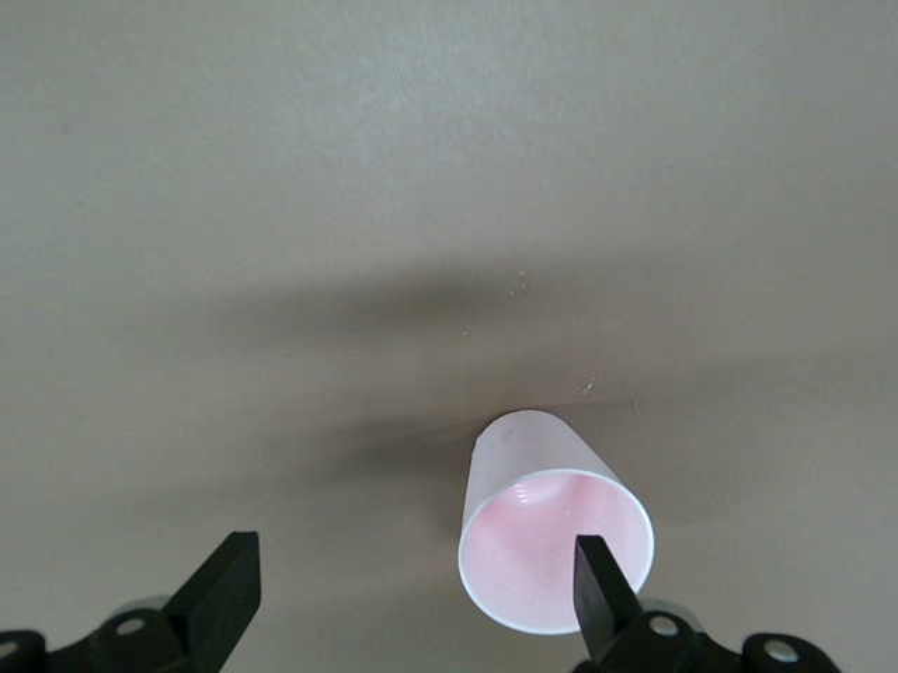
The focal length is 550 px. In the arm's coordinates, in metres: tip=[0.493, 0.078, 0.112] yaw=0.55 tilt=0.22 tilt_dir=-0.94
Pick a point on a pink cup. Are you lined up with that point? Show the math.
Pink cup: at (540, 491)
Going straight down, the gripper lands at: (427, 398)
Gap right in the image: about 0.058 m
Gap up in the image: about -0.054 m
Image right, in the arm's axes = (cos(yaw), sin(yaw)) = (cos(0.55), sin(0.55)) = (0.853, 0.523)
Image up, in the arm's axes = (-sin(yaw), cos(yaw)) = (-0.523, 0.853)
Move = gap right * image right + gap up * image up = 0.058 * (0.853, 0.523) + (-0.054) * (-0.523, 0.853) = (0.078, -0.016) m
Goal = tip + move = (0.493, 0.078) + (0.078, -0.016) = (0.571, 0.062) m
Distance to move = sqrt(0.078^2 + (-0.016)^2) = 0.080 m
Lined up (within 0.02 m)? 0.080 >= 0.02, so no
